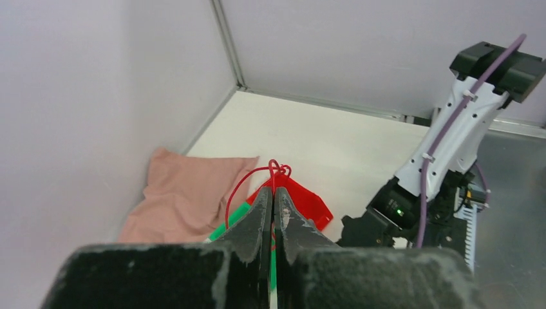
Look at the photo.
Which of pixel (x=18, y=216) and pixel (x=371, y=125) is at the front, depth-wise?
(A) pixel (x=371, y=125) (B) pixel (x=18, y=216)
B

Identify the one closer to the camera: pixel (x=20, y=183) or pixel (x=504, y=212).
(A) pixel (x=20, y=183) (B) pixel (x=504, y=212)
A

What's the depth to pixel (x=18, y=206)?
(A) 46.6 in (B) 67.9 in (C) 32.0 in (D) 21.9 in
D

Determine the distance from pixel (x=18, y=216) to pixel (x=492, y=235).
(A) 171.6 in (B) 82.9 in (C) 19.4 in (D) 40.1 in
D

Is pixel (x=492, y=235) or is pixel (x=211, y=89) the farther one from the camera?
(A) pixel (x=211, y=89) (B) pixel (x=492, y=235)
A

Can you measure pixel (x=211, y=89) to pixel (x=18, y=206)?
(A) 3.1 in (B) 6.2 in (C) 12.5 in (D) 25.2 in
D

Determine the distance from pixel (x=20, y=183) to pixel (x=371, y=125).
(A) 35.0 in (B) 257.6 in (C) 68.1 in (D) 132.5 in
A

